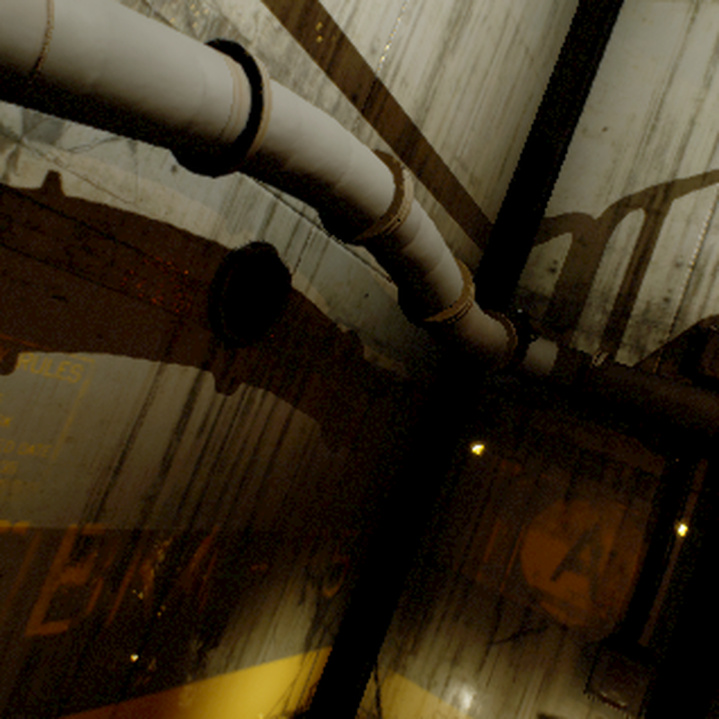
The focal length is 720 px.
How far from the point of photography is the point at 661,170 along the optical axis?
27.4 feet

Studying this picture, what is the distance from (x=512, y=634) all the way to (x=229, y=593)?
331cm

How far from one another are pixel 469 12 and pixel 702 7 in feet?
12.0

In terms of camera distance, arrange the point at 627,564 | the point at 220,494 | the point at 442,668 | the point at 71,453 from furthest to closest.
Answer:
the point at 442,668 > the point at 627,564 > the point at 220,494 > the point at 71,453

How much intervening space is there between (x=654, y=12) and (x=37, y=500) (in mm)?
8873

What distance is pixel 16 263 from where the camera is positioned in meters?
4.03

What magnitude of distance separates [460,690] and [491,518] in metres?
1.90

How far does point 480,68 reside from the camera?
7506mm

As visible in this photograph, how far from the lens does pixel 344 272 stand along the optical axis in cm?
659

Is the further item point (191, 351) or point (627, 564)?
point (627, 564)

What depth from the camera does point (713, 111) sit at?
822cm

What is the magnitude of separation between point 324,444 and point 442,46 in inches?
158

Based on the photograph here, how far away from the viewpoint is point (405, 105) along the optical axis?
21.6 ft

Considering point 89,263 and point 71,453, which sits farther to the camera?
point 71,453

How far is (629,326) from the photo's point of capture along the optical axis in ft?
26.7

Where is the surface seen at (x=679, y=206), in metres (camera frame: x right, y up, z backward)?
(3.77, 1.81, -8.17)

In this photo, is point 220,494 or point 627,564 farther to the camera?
point 627,564

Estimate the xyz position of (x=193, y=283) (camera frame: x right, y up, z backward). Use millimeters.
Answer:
(-1140, 542, -5119)

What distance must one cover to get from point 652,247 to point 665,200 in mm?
609

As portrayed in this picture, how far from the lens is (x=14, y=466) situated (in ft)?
14.5

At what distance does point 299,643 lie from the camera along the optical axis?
8.06 metres

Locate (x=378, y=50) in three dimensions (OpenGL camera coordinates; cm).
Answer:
(18, 262, -600)

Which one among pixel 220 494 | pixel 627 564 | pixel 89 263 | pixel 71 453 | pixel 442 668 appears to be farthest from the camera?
pixel 442 668
